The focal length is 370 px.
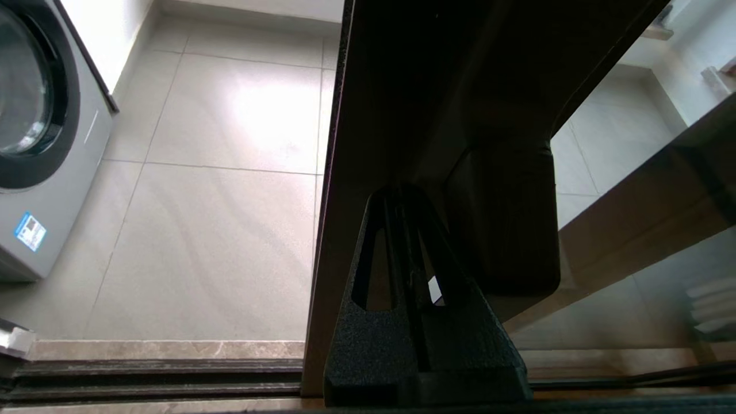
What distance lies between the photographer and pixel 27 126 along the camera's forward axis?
96.6cm

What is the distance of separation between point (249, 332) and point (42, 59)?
0.970 meters

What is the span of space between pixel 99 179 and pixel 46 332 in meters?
0.541

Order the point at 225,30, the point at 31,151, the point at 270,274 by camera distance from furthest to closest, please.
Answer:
the point at 225,30
the point at 270,274
the point at 31,151

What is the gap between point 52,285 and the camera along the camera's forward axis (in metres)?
1.148

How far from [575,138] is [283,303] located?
1569 millimetres

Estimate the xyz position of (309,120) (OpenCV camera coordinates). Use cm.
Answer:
(-27.0, -40.2, 167.0)

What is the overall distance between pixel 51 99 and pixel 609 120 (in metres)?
2.299

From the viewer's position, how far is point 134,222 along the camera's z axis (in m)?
1.295

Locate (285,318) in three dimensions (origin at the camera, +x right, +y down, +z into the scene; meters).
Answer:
(-0.283, 0.370, 1.255)

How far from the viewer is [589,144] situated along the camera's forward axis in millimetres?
1797

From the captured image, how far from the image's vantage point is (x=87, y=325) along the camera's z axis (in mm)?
1111

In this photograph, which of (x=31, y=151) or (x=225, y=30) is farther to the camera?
(x=225, y=30)

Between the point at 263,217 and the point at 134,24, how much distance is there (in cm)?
106.7

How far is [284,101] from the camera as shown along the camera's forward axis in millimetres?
1692

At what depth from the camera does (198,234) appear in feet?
4.331

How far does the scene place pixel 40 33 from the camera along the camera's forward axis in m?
0.974

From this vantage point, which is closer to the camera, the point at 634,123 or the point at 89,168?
the point at 89,168

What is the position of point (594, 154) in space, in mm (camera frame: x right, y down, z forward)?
(1087, -267, 1771)

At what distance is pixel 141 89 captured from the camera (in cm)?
157.6

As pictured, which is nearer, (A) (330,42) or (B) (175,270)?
(B) (175,270)

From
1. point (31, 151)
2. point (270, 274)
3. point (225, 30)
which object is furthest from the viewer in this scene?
point (225, 30)

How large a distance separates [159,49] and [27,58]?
811 mm
